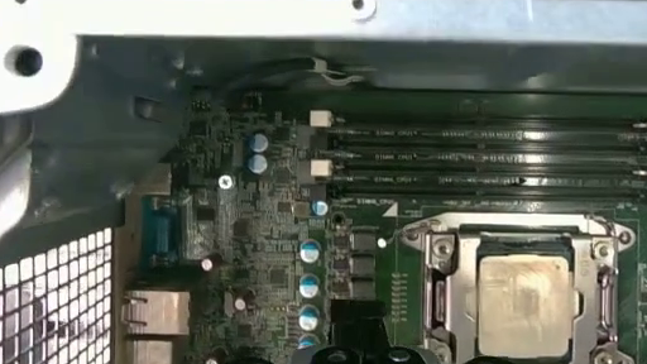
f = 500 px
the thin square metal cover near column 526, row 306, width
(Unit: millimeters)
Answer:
41 mm
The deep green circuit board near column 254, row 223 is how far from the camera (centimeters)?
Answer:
22.1 cm
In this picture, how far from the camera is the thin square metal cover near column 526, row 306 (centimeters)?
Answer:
21.1 cm
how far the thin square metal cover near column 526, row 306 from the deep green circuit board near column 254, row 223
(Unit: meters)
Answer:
0.121 m
